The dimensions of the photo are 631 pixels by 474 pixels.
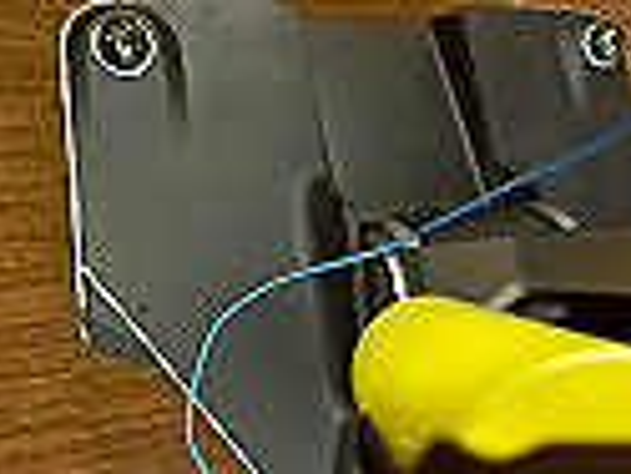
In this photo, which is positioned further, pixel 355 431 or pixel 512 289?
pixel 512 289

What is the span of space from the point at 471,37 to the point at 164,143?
36.0cm

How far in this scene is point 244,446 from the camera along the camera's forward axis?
0.364 metres

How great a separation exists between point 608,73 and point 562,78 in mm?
68

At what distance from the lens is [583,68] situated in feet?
1.828

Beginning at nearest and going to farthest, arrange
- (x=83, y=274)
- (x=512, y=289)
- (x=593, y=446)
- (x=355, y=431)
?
(x=593, y=446) → (x=355, y=431) → (x=512, y=289) → (x=83, y=274)

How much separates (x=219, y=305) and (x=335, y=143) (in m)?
0.212

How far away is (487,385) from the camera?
16.2cm

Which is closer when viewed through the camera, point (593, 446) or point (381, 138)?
point (593, 446)

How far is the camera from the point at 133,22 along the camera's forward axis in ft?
1.279

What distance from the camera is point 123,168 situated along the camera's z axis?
0.385m

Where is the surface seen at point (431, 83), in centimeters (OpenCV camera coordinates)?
(13.3, -17.8, 53.6)

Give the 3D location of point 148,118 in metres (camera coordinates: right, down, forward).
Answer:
(-0.148, -0.105, 0.398)

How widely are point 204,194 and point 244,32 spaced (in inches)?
6.64

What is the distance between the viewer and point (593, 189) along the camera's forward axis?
0.534 m

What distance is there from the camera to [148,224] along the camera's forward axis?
381 millimetres

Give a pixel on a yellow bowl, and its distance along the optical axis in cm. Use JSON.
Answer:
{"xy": [512, 380], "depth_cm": 15.9}

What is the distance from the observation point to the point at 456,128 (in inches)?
20.85
